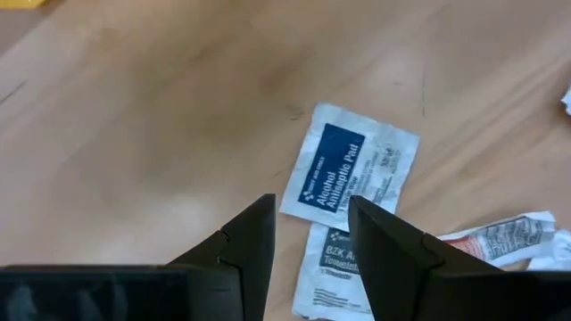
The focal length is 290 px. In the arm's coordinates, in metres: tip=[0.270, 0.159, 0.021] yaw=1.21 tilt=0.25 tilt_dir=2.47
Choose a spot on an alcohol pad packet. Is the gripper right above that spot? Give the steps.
Alcohol pad packet: at (350, 169)
Going straight down, the gripper lands at: (305, 199)
Gap right in the image ~ 0.019 m
Gap up in the image ~ 0.014 m
Image right, in the arm's axes = (cos(yaw), sin(yaw)) = (cos(1.21), sin(1.21)) = (0.353, 0.936)
Image up, in the arm's axes = (-sin(yaw), cos(yaw)) = (-0.936, 0.353)
Move = gap right * image right + gap up * image up = 0.019 * (0.353, 0.936) + 0.014 * (-0.936, 0.353) = (-0.006, 0.023) m
New position = tip + move = (0.270, 0.159) + (-0.006, 0.023) = (0.264, 0.182) m
Length of the move = sqrt((-0.006)**2 + 0.023**2) = 0.024 m
Lined up (within 0.02 m)? 0.024 >= 0.02, so no
